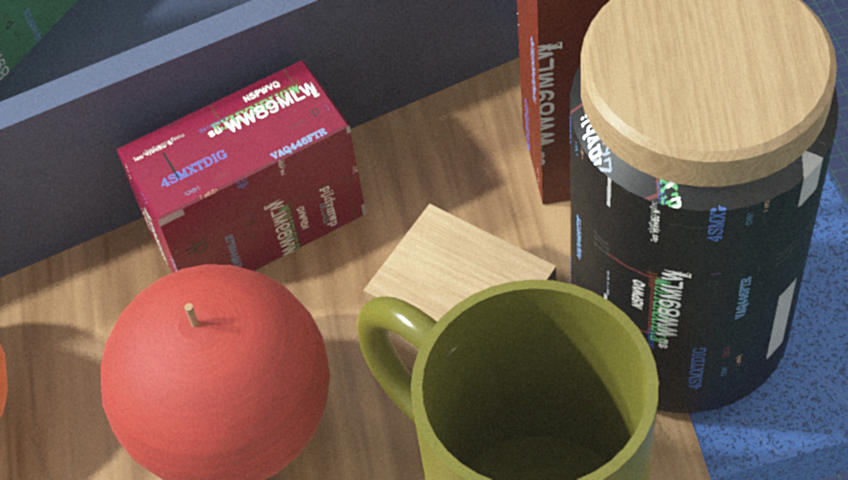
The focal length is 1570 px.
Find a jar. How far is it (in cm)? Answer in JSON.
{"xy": [701, 181], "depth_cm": 41.5}
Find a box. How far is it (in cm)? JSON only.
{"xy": [247, 175], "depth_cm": 52.6}
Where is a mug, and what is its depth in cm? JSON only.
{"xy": [520, 383], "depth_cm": 48.9}
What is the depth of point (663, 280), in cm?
45.3
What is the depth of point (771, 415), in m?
0.522
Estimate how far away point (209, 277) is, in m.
0.494
